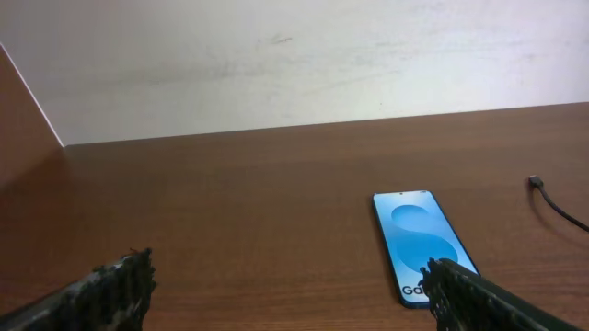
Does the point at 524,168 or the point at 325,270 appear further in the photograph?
the point at 524,168

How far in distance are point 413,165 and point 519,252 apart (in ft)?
0.616

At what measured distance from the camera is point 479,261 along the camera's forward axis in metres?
0.291

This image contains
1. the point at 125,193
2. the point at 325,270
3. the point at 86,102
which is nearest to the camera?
the point at 325,270

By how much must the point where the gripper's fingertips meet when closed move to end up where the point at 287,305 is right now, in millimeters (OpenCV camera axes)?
(-6, 95, 179)

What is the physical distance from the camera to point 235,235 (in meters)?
0.363

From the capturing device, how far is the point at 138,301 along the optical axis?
0.094 m

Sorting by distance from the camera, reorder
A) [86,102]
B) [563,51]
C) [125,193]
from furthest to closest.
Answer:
[86,102] > [563,51] > [125,193]

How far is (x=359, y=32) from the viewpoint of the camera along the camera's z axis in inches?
21.07

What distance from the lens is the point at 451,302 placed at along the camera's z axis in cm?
8.4

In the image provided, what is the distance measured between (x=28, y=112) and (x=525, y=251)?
862mm

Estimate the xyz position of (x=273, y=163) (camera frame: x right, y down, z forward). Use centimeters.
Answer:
(-3.6, -0.5, 50.6)

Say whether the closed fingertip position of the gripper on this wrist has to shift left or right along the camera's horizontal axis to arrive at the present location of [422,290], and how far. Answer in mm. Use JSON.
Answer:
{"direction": "right", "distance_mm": 115}

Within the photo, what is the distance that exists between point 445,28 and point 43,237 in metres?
0.708

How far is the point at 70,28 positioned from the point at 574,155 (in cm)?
86.7

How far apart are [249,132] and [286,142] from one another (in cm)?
10.4

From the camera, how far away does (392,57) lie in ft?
1.818

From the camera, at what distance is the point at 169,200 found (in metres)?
0.443

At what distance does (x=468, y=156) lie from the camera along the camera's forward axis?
456 millimetres

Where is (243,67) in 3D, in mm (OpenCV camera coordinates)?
(-100, -190, 576)

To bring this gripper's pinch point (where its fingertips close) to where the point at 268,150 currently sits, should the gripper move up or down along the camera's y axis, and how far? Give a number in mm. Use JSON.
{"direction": "up", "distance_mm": 63}

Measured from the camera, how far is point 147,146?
2.049 feet

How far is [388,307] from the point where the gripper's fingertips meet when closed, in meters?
0.207

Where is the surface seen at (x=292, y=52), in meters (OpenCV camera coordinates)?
(-0.005, -0.212, 0.558)

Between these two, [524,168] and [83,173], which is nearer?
[524,168]

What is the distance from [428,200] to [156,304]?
32.1 centimetres
